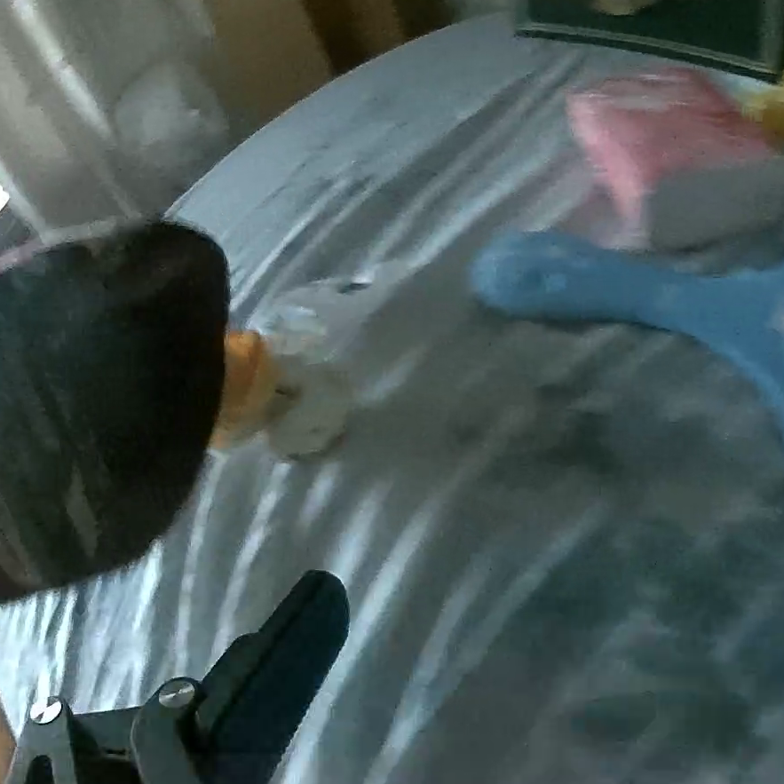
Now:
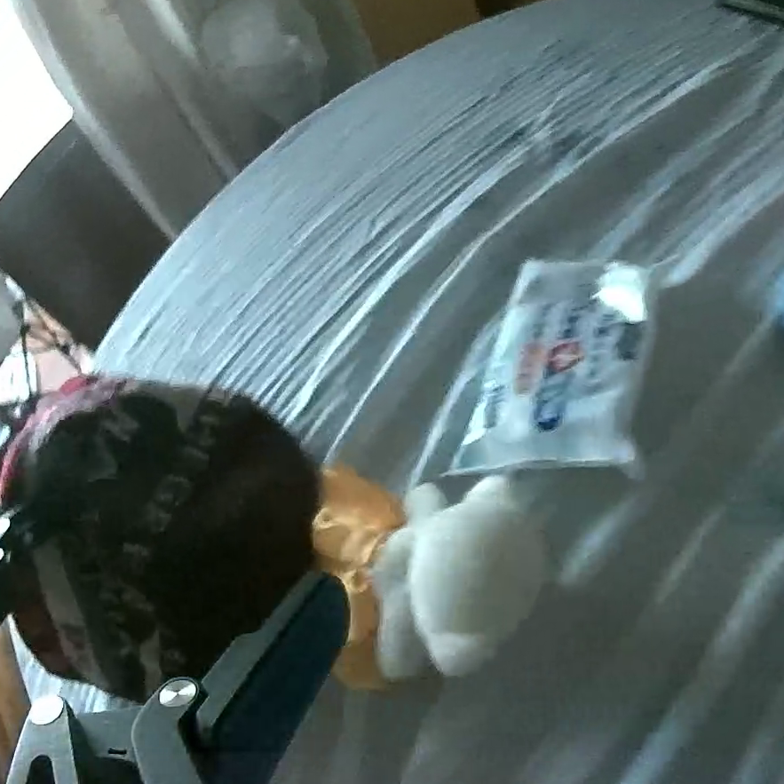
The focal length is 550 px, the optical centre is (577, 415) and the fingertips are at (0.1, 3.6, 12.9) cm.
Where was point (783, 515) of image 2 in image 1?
[462, 446]
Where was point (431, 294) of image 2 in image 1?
[245, 326]
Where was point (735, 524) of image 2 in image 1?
[422, 458]
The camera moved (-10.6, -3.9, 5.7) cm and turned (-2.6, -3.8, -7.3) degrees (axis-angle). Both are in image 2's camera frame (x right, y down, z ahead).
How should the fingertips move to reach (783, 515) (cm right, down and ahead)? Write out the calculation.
Match in image 1: (462, 446)
Lens distortion: small
With the camera's turn undone = (462, 446) rotated by (2.6, 3.8, 7.3) degrees = (498, 408)
Shift in x = 498 - 783 = -285 px
Pixels from centre = 498 - 577 = -79 px
Depth = (focal length · move right - pixels from centre · move ahead) / shift = (550 · (-10.6) - (-79) · 5.7) / (-285) = (-5830 - (-450.3)) / (-285) = -5379.7 / (-285) = 18.9 cm
Right of the camera ≈ 7.5 cm
Down from the camera ≈ 3.6 cm
Offset = (right, down, depth) - fingertips = (7.5, 3.6, 18.9) - (0.1, 3.6, 12.9) = (7.4, 0.0, 6.0) cm
Between the fingers? no
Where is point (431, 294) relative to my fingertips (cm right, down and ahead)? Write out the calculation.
Match in image 1: (245, 326)
Lens distortion: too large to triangulate
Estimated depth ≈ 24.8 cm
Right of the camera ≈ -6.9 cm
Down from the camera ≈ -5.7 cm
Offset = (right, down, depth) - fingertips = (-6.9, -5.7, 24.8) - (0.1, 3.6, 12.9) = (-7.0, -9.3, 11.9) cm
Between the fingers? no
